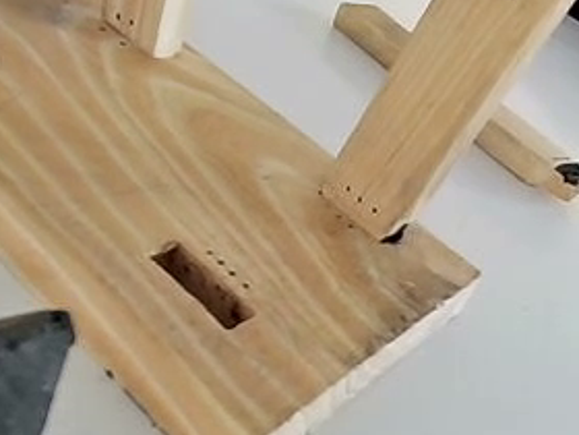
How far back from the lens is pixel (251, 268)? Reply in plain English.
The estimated depth of pixel (251, 268) from the camera is 20.0 centimetres.

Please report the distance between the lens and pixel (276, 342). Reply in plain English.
The depth of pixel (276, 342) is 17.8 centimetres.

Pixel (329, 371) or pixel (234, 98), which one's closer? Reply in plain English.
Between pixel (329, 371) and pixel (234, 98), the nearer to the camera turns out to be pixel (329, 371).

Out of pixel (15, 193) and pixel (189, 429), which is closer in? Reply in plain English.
Comparing how far pixel (15, 193) and pixel (189, 429) are from the camera, the nearer is pixel (189, 429).

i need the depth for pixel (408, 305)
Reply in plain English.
As far as I can tell, pixel (408, 305) is 21.4 centimetres from the camera.

